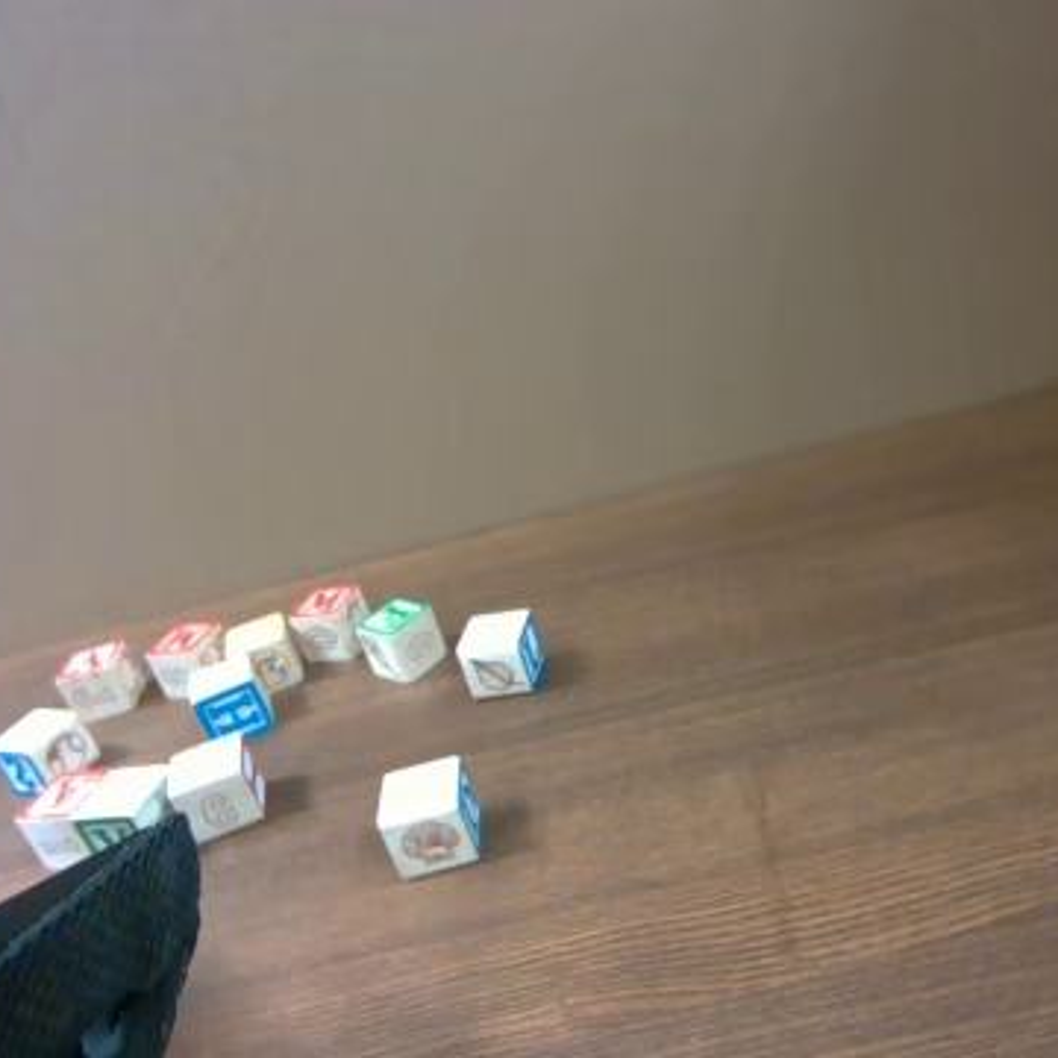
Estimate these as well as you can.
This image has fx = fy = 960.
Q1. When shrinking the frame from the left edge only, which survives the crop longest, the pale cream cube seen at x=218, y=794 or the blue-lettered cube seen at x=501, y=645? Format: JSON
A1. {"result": "the blue-lettered cube"}

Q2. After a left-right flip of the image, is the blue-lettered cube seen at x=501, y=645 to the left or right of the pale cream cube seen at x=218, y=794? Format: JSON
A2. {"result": "left"}

